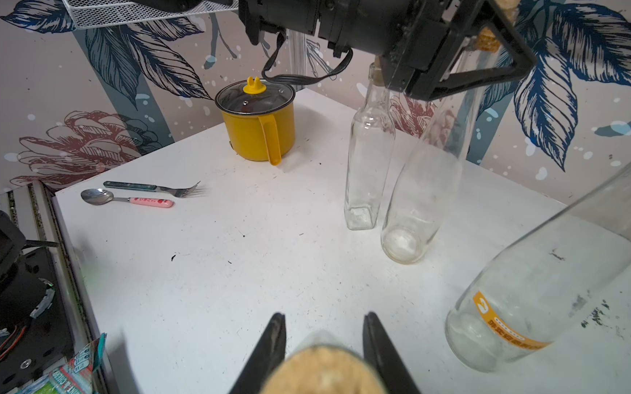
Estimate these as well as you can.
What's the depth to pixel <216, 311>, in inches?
14.1in
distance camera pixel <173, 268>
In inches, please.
15.8in
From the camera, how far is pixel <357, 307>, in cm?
35.5cm
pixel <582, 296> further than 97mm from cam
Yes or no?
Yes
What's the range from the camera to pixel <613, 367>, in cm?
29.8cm
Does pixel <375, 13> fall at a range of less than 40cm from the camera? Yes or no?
Yes
